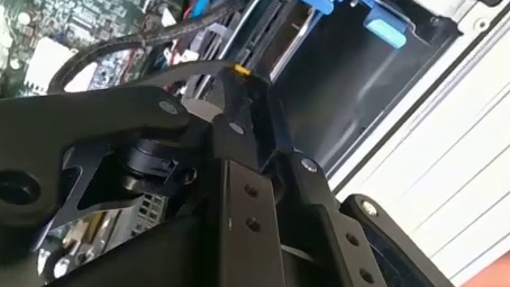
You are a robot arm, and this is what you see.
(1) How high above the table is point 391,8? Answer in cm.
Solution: Approximately 14.5 centimetres
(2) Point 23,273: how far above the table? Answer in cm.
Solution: Approximately 27.2 centimetres
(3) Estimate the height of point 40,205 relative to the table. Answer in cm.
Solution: Approximately 26.6 centimetres
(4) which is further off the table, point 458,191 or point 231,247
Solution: Point 231,247
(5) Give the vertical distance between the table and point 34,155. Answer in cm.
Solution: Approximately 25.6 centimetres
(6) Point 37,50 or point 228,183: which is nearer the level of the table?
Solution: Point 37,50
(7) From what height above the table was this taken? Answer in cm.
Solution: Approximately 31.4 centimetres
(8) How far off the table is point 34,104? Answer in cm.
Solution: Approximately 24.2 centimetres
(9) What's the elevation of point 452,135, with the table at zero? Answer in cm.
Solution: Approximately 0.0 centimetres
